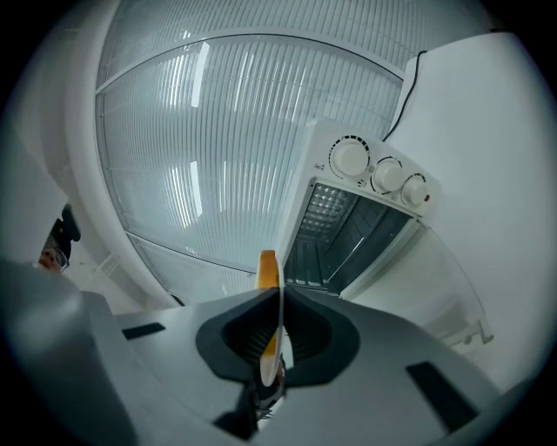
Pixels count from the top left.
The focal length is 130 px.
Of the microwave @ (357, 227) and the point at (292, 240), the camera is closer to the point at (292, 240).
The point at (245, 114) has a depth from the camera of 347 mm.
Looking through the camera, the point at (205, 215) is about 588 mm away.
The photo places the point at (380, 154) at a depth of 136 mm.
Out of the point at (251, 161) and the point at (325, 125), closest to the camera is the point at (325, 125).
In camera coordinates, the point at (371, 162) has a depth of 143 mm.
